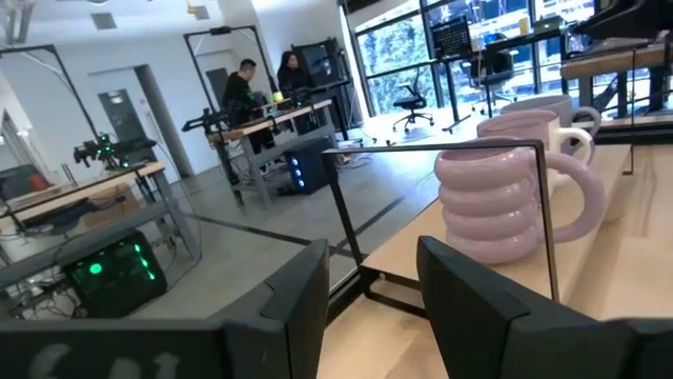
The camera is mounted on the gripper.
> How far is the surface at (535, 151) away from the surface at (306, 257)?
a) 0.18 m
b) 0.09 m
a) 0.18 m
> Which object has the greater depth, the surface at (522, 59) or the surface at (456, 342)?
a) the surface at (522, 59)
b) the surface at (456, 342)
a) the surface at (522, 59)
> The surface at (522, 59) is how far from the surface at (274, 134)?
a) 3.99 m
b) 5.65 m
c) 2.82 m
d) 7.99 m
c) 2.82 m
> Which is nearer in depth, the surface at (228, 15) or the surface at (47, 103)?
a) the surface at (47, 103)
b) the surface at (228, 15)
a) the surface at (47, 103)
